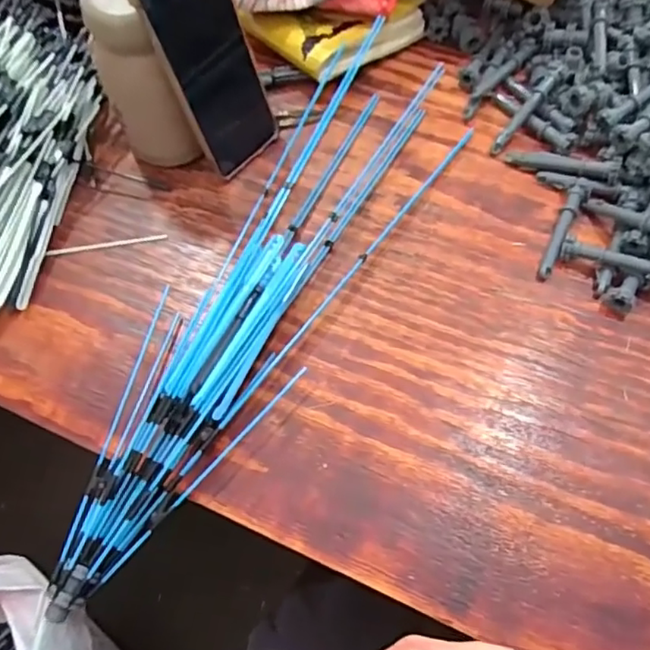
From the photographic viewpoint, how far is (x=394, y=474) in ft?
1.357

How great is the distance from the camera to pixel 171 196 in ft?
1.790

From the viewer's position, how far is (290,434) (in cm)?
43.2

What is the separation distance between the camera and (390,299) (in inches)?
18.97

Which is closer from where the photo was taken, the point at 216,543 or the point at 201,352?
the point at 201,352

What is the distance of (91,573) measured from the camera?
1.201 feet

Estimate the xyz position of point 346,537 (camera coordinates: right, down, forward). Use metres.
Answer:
(0.014, 0.145, 0.393)

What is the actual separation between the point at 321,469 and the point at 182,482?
0.321 ft

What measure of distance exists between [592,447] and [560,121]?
0.975 ft

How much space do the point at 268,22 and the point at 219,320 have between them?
333 millimetres

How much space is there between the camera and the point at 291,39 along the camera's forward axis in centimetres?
59.1

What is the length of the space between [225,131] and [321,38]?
142 millimetres

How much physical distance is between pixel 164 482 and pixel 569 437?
292 mm

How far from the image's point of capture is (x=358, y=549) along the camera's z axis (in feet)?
1.274

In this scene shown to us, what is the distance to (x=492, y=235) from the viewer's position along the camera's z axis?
506 millimetres

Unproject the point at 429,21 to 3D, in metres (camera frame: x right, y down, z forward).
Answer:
(0.104, -0.299, 0.616)

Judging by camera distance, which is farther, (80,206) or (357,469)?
(80,206)

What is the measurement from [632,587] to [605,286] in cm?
22.5

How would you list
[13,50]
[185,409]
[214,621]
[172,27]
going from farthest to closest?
[214,621] → [13,50] → [172,27] → [185,409]

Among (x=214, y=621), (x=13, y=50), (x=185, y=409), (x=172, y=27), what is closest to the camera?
(x=185, y=409)

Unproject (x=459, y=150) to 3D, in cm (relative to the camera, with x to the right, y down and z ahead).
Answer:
(12.2, -15.7, 55.1)

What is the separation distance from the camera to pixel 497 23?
61.3 cm

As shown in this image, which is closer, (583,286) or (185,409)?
(185,409)
